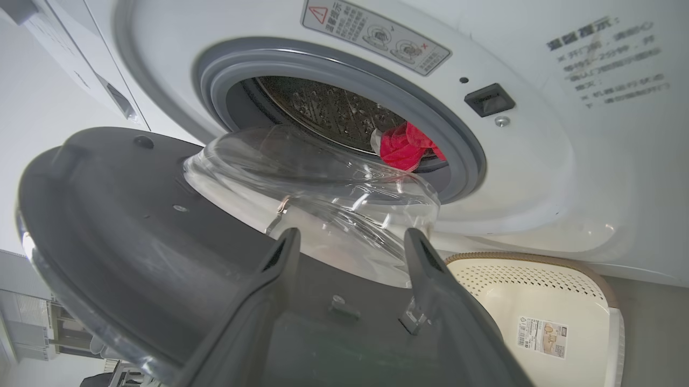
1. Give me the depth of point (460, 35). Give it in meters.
Roughly 0.131 meters.
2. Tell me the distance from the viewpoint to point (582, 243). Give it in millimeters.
Roughly 305 millimeters.
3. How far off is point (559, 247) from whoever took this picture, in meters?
Roughly 0.345 meters.
